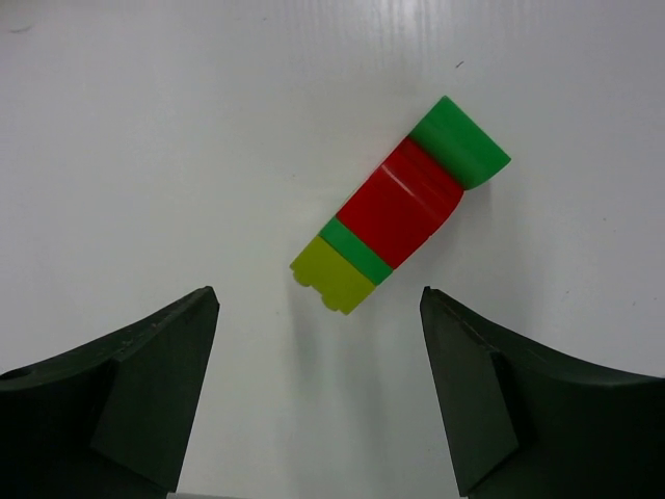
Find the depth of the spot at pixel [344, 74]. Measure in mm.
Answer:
Around 196 mm.
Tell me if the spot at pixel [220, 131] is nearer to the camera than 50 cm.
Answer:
yep
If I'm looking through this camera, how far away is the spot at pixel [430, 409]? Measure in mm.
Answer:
Maybe 251 mm.
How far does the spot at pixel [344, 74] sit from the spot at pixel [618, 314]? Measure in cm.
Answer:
Estimated: 18.5 cm.
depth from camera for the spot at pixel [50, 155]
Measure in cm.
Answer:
It's roughly 24.7 cm from the lens.
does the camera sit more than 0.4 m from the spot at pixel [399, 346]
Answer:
nope
